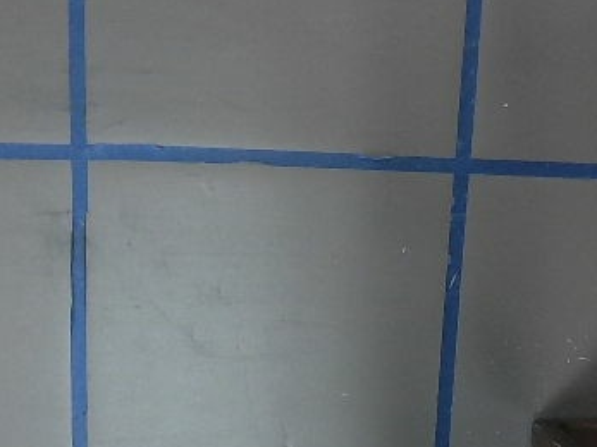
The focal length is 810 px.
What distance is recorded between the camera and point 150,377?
0.511 metres

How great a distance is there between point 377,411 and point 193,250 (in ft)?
0.517

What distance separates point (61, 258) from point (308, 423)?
7.44 inches

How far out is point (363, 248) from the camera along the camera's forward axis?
506 mm

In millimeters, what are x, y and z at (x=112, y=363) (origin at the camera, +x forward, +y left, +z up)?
(511, 119, -90)

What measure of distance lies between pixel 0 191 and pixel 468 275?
0.296m

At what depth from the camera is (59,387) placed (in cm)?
51.2

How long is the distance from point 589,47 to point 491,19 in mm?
63

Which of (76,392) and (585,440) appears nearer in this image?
(585,440)

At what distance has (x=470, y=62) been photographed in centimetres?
49.8

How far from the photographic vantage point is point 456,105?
0.500 metres

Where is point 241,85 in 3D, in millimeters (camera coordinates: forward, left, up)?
(498, 34, 84)

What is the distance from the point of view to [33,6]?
0.495m

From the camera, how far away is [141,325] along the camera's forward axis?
50.9 cm

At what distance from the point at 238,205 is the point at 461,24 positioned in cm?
17.4

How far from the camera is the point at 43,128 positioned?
50.0 cm

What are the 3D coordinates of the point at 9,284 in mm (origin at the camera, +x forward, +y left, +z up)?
(507, 181, -39)

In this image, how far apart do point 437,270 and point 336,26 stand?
0.162 meters

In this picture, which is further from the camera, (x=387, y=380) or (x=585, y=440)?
(x=387, y=380)

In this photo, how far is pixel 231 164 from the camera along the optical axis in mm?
502
